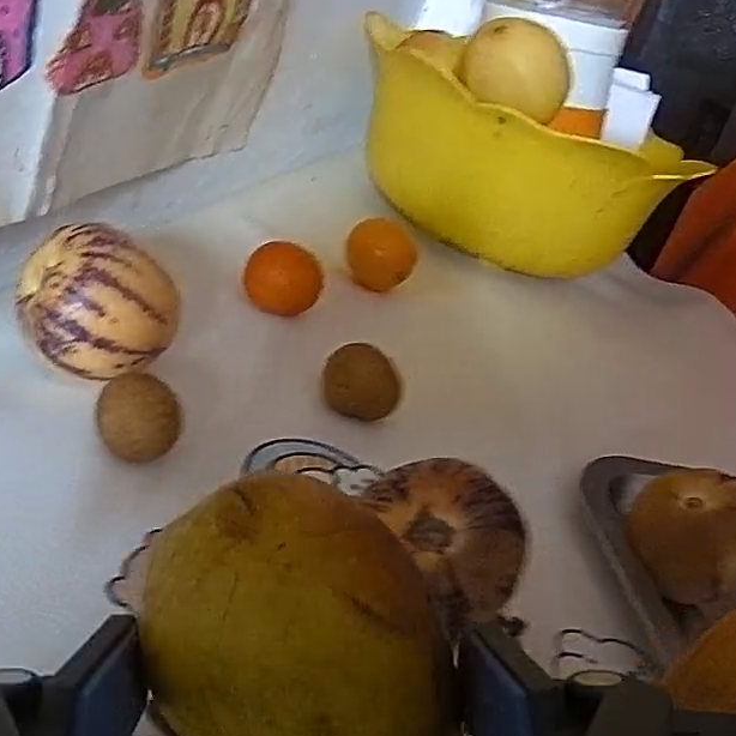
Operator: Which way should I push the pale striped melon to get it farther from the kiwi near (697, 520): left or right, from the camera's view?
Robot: left
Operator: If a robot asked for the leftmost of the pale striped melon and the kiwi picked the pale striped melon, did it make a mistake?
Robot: no
